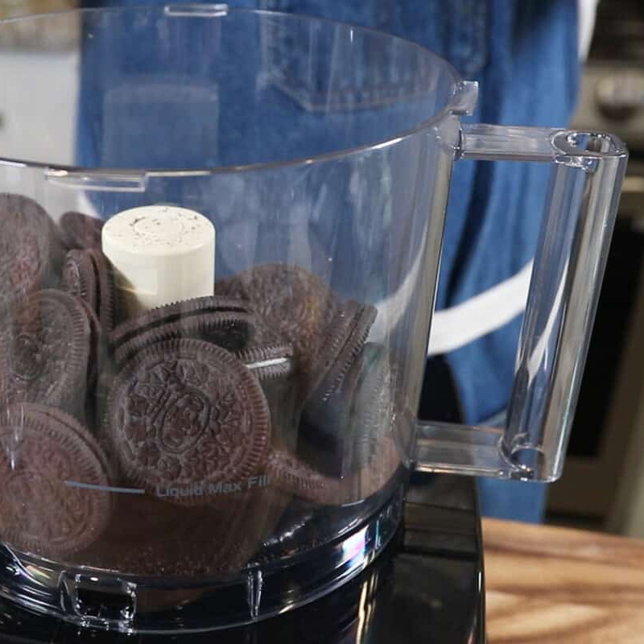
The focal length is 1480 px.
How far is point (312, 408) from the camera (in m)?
0.401
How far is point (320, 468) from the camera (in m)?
0.409
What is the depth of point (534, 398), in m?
0.448
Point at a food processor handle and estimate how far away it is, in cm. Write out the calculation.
Location: (545, 306)
Edges: (504, 477), (580, 132)
Size in the image = sqrt((580 - 504)^2 + (477 - 132)^2) = 353 px
True size ≈ 10.3 cm
Depth = focal length * true size / size in the image = 1480 * 10.3 / 353 = 43.2 cm
